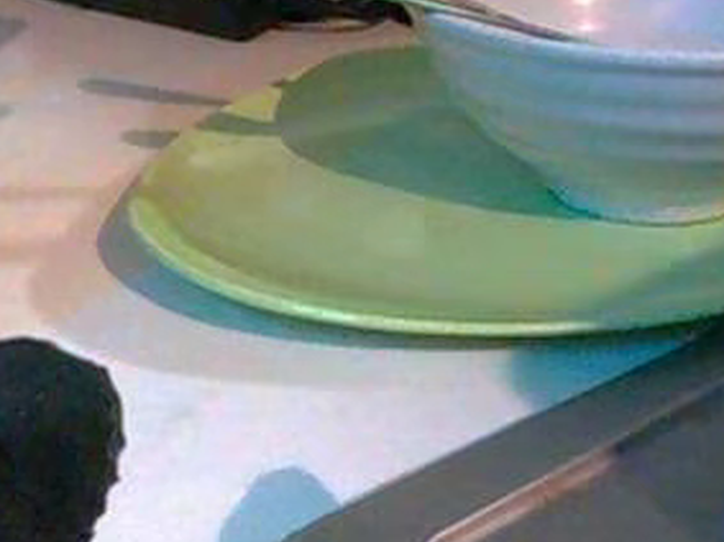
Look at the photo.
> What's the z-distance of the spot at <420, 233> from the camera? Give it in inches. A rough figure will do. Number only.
12
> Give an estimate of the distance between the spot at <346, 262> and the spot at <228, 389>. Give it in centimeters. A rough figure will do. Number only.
6
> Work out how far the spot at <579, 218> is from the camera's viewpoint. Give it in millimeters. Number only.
310
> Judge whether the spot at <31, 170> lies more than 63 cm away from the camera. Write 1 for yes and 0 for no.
0
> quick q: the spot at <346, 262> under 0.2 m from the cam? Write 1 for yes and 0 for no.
0
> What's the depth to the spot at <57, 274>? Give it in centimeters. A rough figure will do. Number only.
30
